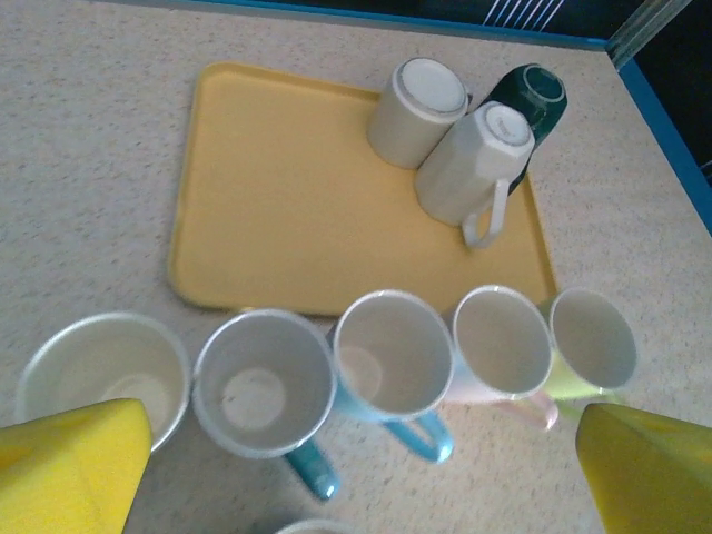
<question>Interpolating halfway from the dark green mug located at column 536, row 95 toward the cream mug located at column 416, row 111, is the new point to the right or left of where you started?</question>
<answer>Left</answer>
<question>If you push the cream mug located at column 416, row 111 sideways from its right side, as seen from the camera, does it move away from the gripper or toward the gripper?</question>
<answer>Toward the gripper</answer>
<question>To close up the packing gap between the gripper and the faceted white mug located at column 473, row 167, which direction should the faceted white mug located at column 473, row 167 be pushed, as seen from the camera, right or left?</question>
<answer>Left</answer>
